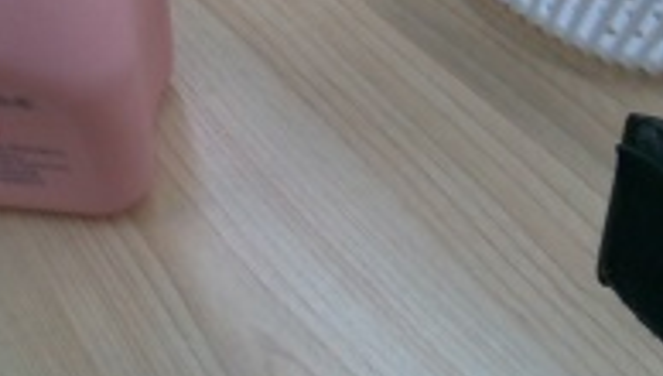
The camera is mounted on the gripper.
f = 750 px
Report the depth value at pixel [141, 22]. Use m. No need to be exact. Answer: Pixel [141, 22] appears at a camera distance of 0.17 m.
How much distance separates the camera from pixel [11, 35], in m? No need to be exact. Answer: The range from the camera to pixel [11, 35] is 0.14 m.
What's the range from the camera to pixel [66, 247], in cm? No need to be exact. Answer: Pixel [66, 247] sits 21 cm from the camera.
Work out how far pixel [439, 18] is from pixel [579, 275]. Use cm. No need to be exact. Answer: The distance separating pixel [439, 18] and pixel [579, 275] is roughly 9 cm.
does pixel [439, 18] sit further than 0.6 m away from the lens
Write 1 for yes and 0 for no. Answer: 0
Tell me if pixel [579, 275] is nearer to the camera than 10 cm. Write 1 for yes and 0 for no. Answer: 0
